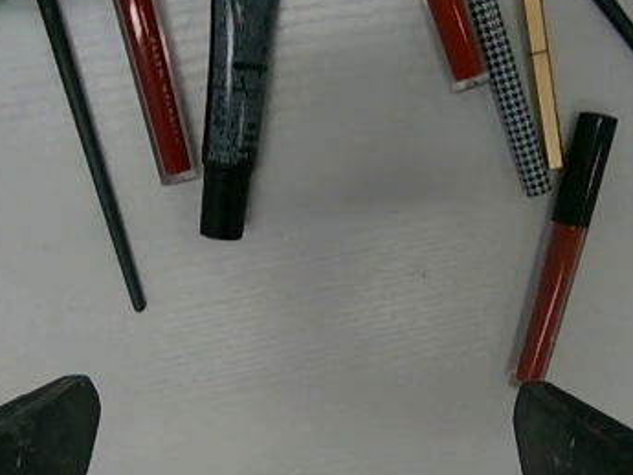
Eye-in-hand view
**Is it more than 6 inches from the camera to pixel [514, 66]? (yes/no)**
Yes.

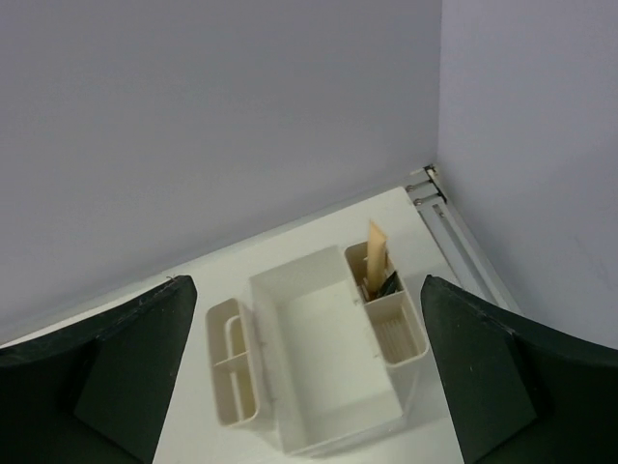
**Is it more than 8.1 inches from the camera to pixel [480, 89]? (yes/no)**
Yes.

